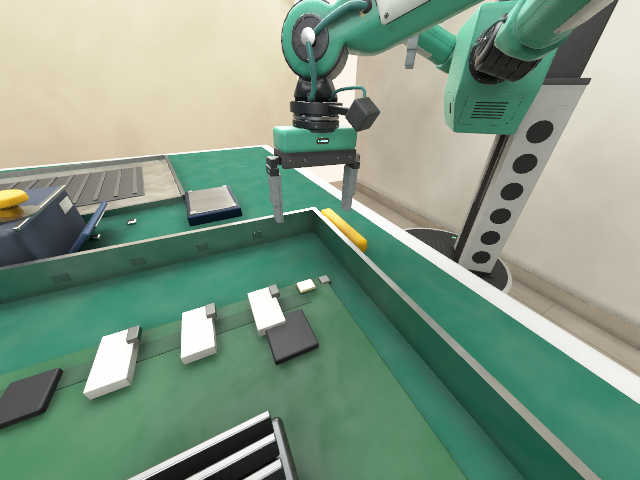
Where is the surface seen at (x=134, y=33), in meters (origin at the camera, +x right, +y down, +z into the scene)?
(-0.844, -0.940, 1.075)

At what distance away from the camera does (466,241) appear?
1.014 m

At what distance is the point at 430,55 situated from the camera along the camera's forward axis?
0.891 m

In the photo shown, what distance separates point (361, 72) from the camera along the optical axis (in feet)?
7.037

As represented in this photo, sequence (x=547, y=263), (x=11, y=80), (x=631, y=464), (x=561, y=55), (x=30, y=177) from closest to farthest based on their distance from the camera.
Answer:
1. (x=631, y=464)
2. (x=561, y=55)
3. (x=30, y=177)
4. (x=11, y=80)
5. (x=547, y=263)

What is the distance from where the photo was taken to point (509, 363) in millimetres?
233

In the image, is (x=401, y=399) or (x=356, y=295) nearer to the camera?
(x=401, y=399)

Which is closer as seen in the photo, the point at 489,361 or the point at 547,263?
the point at 489,361

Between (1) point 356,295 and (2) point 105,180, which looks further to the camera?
(2) point 105,180

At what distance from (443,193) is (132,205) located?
1.789 meters

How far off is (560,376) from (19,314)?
0.587 m

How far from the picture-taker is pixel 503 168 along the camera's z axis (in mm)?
804

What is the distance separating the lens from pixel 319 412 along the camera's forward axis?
0.194 meters

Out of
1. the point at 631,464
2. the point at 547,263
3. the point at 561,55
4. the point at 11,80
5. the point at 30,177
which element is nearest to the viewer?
the point at 631,464

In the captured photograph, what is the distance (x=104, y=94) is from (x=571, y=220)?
91.15 inches

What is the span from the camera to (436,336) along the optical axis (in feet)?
0.691

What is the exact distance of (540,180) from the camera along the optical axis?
1.204m

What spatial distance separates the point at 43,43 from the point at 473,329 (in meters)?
1.750

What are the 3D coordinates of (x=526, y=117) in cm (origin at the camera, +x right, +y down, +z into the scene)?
(62.8, -37.3, 71.8)

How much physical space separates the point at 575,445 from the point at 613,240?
4.568 ft

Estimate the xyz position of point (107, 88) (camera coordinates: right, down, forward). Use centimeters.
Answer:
(-100.7, -71.8, 111.9)

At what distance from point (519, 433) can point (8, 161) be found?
1.887 meters

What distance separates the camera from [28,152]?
3.615ft
